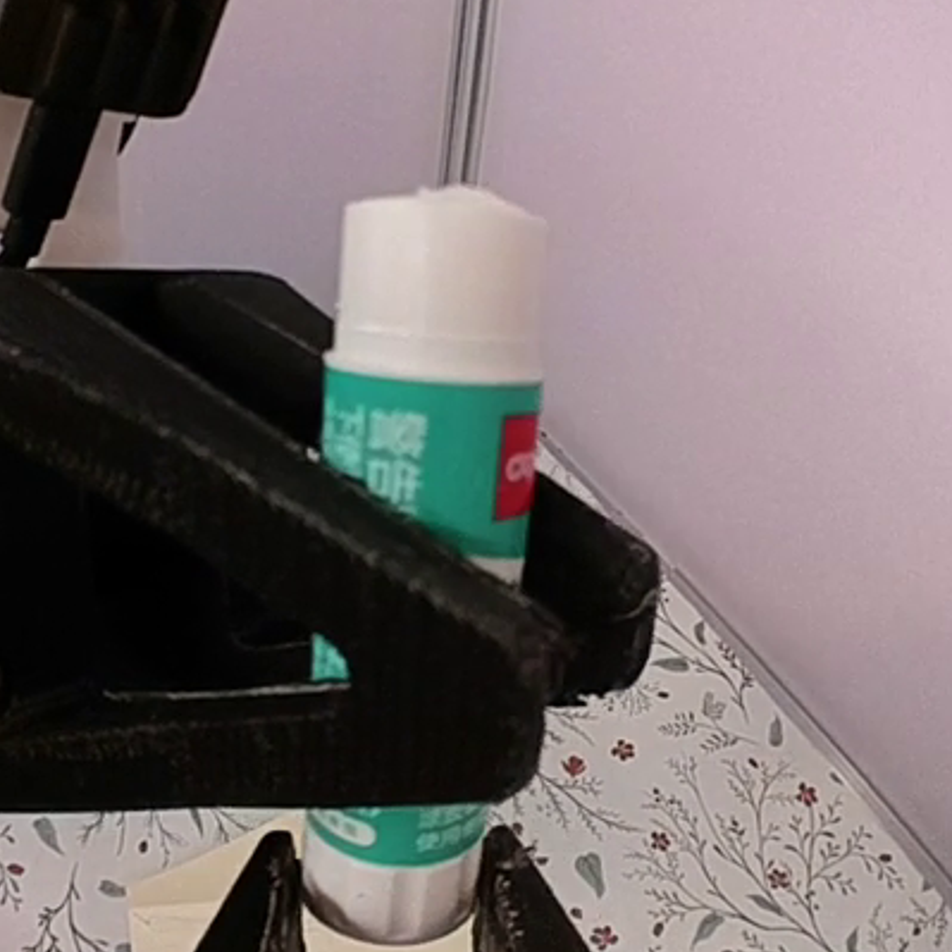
Suppose the envelope near (168,941) and the glue stick near (433,437) were shifted, keeping their distances from the camera, so it looked straight through both. Which would be at the back, the envelope near (168,941) or the glue stick near (433,437)? the envelope
If the gripper needs to retreat from the envelope near (168,941), does it go left or right from the camera's viewpoint? right
Sliding a ruler held flat across the picture from its top edge downward, which of the glue stick near (433,437) or the envelope near (168,941) does the ruler reach first? the glue stick
If they were exactly equal in size, which would fill less of the frame: the glue stick near (433,437) or the envelope near (168,941)? the envelope
If a wipe transition reveals the image starting from the left edge, is the gripper revealed before or after the envelope near (168,941)? after
If the picture were flipped upside down, would the glue stick near (433,437) be below the envelope near (168,941)? yes
